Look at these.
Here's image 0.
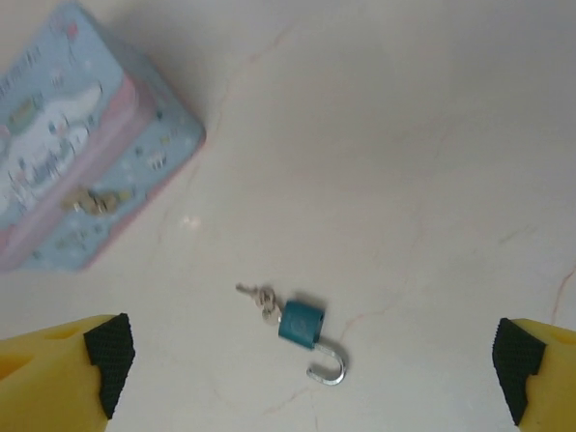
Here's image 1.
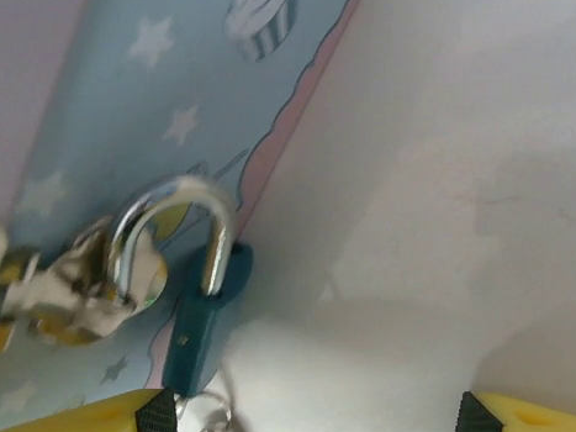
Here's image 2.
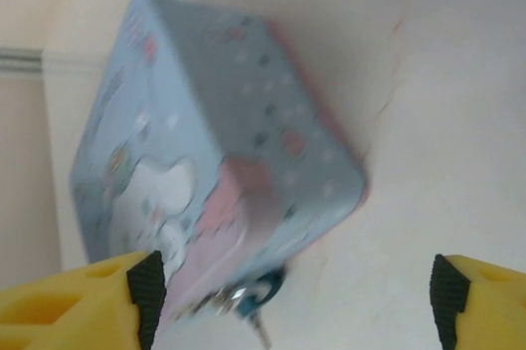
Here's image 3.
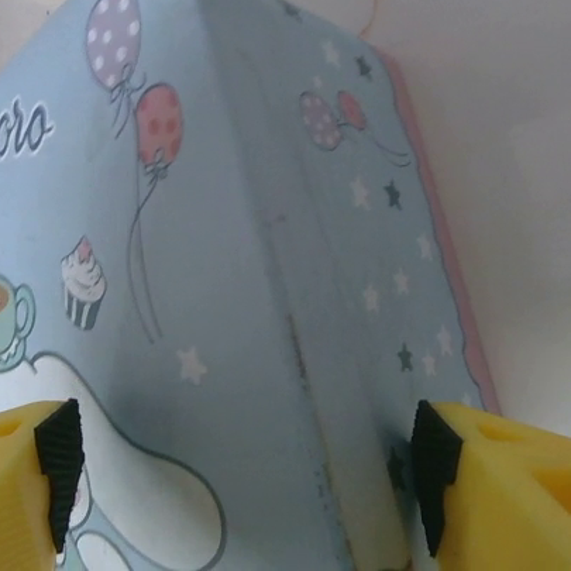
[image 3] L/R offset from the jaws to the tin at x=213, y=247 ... left: 0.005 meters
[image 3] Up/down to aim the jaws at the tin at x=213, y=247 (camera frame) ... up
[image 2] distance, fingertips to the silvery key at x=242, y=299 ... 0.126 meters
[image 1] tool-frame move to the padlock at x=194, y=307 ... left: 0.026 meters, up: 0.015 meters and forward: 0.015 meters
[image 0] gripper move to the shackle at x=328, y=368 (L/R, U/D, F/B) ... right: 0.011 meters, down: 0.126 meters and forward: 0.094 meters
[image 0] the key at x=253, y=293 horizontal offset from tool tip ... left: 0.040 meters
